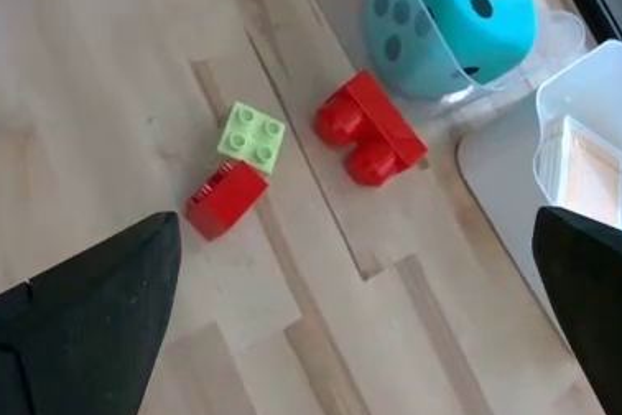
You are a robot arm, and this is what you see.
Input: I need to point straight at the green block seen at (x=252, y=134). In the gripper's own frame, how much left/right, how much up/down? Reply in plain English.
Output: Shift 1.9 in left and 1.5 in down.
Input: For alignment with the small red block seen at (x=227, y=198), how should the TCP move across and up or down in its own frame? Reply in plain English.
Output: Move 2.2 in left and 2.2 in down.
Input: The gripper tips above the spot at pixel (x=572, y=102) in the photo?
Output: No.
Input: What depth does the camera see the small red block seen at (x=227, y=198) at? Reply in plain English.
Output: 10.1 in from the camera.
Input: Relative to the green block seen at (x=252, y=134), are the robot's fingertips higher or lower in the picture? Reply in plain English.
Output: The robot's fingertips are lower in the picture.
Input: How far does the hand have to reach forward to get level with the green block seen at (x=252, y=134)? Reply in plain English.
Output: About 6.9 in, forward only.
